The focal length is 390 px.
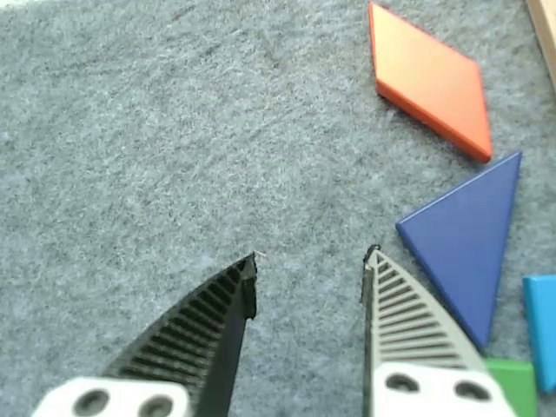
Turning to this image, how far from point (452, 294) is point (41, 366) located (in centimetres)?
16.5

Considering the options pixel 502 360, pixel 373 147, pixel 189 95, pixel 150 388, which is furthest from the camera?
pixel 189 95

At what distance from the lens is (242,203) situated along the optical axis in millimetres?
158

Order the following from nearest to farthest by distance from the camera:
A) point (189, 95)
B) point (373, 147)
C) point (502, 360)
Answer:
point (502, 360) → point (373, 147) → point (189, 95)

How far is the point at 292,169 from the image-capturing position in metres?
0.16

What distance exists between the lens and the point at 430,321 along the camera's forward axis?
0.290 ft

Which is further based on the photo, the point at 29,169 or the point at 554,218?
the point at 29,169

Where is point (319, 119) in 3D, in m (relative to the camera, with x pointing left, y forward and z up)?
(-0.017, 0.157, 0.036)

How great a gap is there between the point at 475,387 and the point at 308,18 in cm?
15.0

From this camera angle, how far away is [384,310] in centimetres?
9.4

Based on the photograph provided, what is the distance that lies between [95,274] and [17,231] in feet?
0.16

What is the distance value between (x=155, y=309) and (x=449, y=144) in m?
0.13

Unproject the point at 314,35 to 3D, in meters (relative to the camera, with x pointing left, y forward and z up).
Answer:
(-0.015, 0.165, 0.073)

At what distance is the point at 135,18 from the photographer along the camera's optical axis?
0.624ft

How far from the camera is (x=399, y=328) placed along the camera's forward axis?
0.287 feet

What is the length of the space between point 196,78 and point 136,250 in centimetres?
8.0

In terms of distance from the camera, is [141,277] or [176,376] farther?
[141,277]

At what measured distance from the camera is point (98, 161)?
179 mm

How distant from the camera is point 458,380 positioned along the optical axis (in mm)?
71

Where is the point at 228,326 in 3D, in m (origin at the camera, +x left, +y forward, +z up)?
(0.012, 0.098, -0.029)

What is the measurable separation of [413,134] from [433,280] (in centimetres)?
5.5

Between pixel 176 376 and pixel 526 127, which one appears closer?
pixel 176 376

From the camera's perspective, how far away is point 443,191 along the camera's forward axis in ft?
0.46
